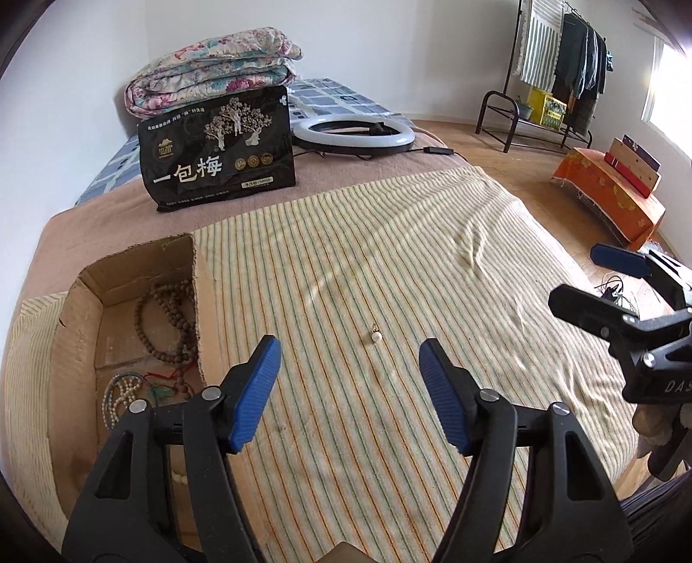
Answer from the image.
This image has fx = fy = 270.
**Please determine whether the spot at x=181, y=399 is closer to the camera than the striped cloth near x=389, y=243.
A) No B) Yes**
B

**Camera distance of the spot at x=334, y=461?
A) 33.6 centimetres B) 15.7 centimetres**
B

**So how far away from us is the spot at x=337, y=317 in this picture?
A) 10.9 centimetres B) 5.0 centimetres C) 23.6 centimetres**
C

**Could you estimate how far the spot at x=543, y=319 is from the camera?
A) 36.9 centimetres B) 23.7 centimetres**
B

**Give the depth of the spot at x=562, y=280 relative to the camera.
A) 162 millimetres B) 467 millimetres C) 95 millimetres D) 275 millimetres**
D

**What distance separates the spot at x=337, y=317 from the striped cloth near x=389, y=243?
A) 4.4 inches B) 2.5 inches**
A

